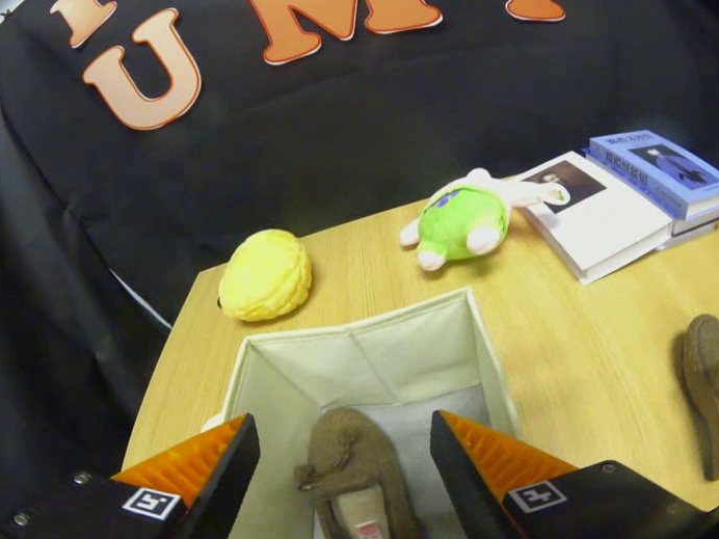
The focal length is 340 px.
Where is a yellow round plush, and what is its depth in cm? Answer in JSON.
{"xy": [265, 275], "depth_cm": 47.9}
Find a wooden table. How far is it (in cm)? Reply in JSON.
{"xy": [582, 350], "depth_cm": 30.0}
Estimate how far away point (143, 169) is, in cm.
70.5
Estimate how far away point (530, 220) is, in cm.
51.1
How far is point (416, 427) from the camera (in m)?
0.306
